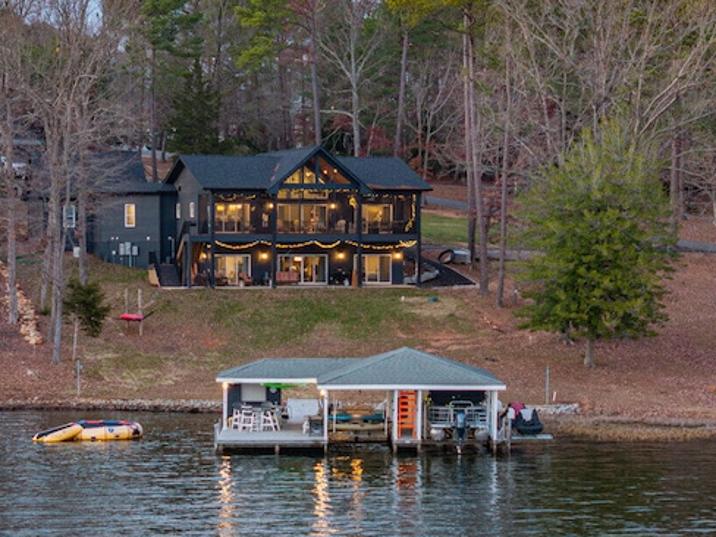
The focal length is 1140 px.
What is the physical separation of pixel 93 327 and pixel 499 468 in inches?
898

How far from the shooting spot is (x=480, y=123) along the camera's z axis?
2650 inches

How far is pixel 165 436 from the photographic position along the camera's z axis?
41182 mm

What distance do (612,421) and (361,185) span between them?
2542 centimetres

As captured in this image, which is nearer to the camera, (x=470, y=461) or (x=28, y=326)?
(x=470, y=461)

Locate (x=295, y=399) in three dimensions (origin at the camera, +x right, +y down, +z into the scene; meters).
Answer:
(-2.30, 4.84, 41.97)

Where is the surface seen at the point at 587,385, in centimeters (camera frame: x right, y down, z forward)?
(1004, 510, 5020)

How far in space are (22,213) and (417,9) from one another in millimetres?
28363

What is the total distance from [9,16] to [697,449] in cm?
3906

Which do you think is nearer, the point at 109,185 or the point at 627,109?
the point at 627,109

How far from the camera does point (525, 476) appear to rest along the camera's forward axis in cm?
3628

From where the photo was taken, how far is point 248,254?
6678cm

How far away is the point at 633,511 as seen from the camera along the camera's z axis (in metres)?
32.2

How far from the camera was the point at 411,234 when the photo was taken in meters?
67.4

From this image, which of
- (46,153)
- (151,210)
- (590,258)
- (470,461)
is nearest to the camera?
(470,461)

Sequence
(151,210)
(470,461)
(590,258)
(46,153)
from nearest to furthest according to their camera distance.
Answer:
(470,461)
(590,258)
(46,153)
(151,210)

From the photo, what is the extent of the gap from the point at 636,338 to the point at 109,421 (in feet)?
80.1

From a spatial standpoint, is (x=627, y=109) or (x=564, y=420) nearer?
(x=564, y=420)

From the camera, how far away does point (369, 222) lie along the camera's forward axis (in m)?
67.9

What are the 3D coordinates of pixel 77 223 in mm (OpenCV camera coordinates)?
(-17278, -2753, 69732)

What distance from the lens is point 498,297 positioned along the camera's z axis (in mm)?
63022

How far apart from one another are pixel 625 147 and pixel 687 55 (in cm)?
757

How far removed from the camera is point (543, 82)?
190 feet
